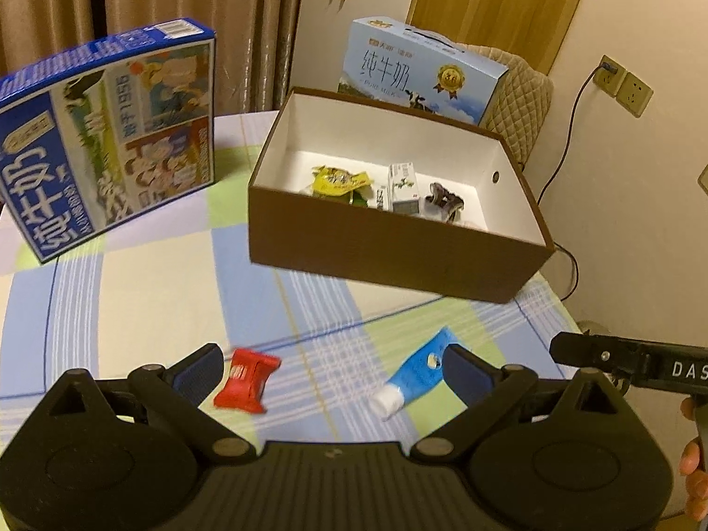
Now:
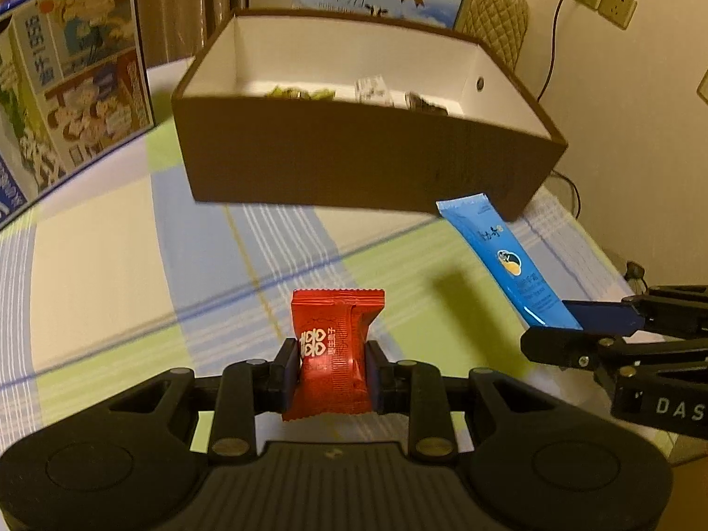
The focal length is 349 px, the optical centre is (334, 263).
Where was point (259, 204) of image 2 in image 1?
[303, 272]
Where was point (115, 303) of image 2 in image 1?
[179, 337]
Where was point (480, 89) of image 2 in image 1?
[495, 181]
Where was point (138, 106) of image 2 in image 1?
[203, 165]
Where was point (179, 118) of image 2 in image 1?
[250, 203]
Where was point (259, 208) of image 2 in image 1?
[303, 276]
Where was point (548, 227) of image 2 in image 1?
[535, 309]
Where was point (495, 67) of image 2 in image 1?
[509, 165]
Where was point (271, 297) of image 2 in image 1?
[307, 349]
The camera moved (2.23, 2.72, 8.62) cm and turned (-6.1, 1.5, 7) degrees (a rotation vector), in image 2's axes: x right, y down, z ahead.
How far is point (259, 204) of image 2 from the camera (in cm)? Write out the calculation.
Match in image 1: (303, 272)
Lens distortion: small
Corrected for the turn = (303, 272) rotated by (6.1, -1.5, -7) degrees = (293, 239)
Shift in y = 239 − 204 = 35 px
Pixels from centre = 239 − 263 = -24 px
Depth = (focal length × move down − pixels from centre × move ahead) / shift = (349 × 2.72 − (-24) × 8.62) / 35 = (949.28 − (-206.88)) / 35 = 1156.16 / 35 = 33.0 cm
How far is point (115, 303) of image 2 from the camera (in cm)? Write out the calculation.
Match in image 1: (179, 337)
Lens distortion: too large to triangulate
Depth by eye ≈ 24.9 cm
